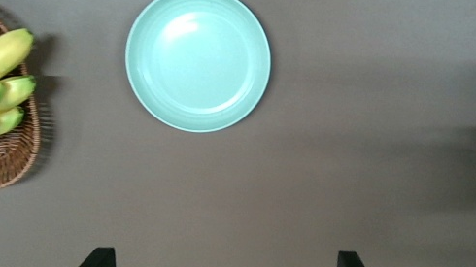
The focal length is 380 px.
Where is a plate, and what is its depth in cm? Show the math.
Location: (199, 57)
Opposite edges: (126, 59), (270, 59)
Apparent size = 270 - 126 = 144 px
Actual size: about 19.9 cm
Distance = focal length * actual size / apparent size = 380 * 19.9 / 144 = 52.5 cm
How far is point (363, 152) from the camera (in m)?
0.58
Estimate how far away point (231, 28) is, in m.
0.52
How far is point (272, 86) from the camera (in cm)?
55.2
